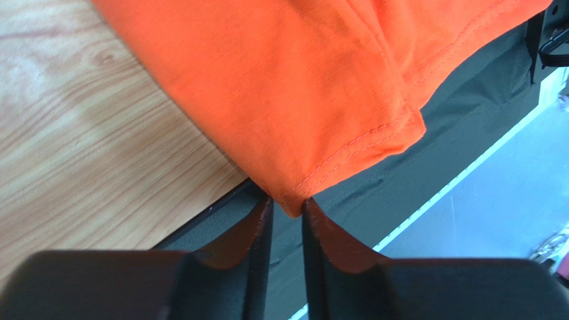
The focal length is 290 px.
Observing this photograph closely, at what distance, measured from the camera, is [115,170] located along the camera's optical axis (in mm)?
111

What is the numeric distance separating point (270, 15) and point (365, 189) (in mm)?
122

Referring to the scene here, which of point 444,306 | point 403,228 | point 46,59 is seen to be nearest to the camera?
point 444,306

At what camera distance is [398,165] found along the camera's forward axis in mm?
192

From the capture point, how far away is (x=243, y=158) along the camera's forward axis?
0.122 metres

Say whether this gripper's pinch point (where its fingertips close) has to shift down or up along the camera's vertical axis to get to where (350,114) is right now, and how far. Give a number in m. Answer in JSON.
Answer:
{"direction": "up", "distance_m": 0.040}

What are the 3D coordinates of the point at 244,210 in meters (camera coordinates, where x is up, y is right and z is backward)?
(-0.024, -0.023, -0.149)

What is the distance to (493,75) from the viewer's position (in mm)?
199

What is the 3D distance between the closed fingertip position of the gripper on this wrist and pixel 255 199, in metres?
0.016

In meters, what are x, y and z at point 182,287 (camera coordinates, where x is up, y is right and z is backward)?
(-0.013, -0.011, -0.031)

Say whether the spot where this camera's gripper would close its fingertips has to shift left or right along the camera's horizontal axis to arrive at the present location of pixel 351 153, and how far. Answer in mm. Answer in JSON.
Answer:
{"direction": "right", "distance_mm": 29}

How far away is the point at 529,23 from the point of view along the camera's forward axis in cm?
19.4

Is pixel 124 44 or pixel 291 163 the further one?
pixel 291 163

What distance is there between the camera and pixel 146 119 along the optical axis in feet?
0.357

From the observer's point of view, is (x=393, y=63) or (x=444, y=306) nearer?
(x=444, y=306)

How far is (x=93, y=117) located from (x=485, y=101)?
23.7 cm

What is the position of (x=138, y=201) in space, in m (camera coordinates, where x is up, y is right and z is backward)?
(-0.016, -0.063, -0.121)

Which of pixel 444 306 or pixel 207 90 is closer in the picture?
pixel 444 306

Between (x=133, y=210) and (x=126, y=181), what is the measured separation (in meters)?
0.015

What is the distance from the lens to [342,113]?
0.403ft

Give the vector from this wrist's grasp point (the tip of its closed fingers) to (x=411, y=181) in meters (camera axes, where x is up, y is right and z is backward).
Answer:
(0.005, 0.089, -0.057)

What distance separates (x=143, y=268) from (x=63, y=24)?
92 millimetres

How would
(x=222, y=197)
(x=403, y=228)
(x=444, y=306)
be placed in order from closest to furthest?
(x=444, y=306) → (x=222, y=197) → (x=403, y=228)

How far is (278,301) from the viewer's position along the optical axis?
191 millimetres

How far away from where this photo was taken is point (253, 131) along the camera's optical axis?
0.382 feet

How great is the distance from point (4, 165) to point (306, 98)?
4.22 inches

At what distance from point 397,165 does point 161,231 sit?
0.481 feet
